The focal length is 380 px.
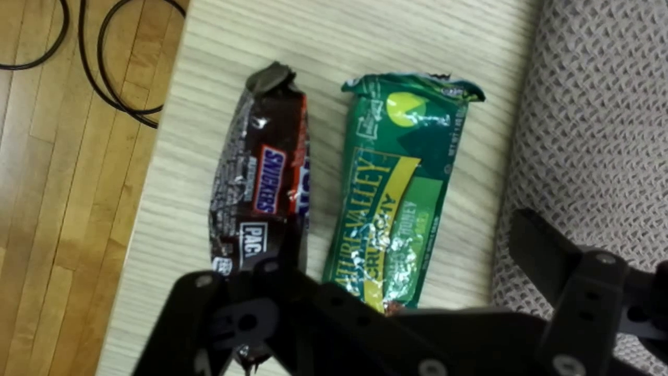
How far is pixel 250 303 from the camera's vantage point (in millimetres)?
102

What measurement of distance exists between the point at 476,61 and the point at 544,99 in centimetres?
3.0

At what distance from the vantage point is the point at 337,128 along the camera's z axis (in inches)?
6.33

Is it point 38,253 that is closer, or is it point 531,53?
point 531,53

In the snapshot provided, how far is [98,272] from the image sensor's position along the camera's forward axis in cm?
99.5

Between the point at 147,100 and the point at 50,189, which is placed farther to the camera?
the point at 50,189

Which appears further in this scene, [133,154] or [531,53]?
[133,154]

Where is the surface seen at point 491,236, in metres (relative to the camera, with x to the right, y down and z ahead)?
(0.070, 0.024, 0.174)

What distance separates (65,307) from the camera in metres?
1.02

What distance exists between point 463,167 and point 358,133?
54mm

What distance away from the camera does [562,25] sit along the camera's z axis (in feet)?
0.44

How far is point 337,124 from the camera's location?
0.16 m

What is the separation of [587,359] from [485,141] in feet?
0.35

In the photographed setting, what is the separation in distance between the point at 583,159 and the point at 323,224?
0.356 feet

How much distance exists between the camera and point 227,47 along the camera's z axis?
152 millimetres

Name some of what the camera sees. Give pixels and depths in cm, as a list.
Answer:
- green granola bar (394, 182): 14.3 cm

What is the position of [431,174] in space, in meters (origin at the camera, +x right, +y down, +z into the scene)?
(0.035, -0.004, 0.143)

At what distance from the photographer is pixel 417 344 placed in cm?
7.5
